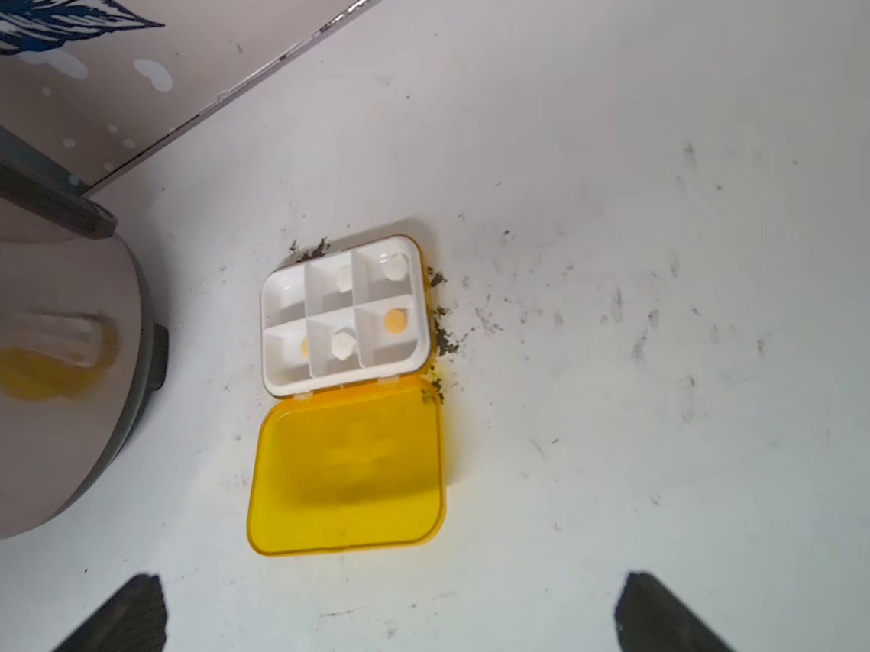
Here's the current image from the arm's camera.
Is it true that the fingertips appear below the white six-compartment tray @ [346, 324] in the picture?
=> yes
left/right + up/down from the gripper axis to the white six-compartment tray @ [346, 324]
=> left by 2.4 centimeters / down by 3.5 centimeters
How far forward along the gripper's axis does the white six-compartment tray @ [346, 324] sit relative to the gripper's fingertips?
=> 16.7 centimeters
